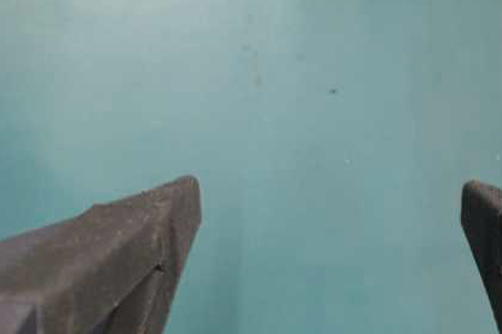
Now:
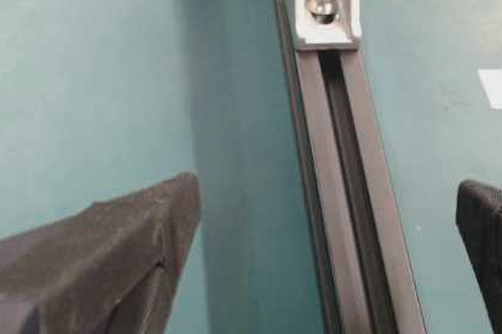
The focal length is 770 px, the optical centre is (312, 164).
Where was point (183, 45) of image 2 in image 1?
out of view
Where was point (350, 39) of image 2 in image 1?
out of view
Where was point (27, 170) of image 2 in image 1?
[409, 80]
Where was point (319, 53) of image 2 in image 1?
out of view
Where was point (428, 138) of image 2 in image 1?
out of view
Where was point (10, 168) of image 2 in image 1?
[395, 78]
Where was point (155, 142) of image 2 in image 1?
out of view
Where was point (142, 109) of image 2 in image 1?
[500, 34]
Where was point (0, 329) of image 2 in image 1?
on the gripper
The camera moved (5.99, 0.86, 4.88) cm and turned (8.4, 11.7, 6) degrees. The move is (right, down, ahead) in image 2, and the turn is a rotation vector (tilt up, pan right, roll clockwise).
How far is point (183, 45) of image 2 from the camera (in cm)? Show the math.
Match in image 1: out of view, so can't triangulate
Depth ≈ 25.9 cm
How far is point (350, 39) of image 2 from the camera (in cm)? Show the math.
Match in image 1: out of view, so can't triangulate
Depth ≈ 21.7 cm
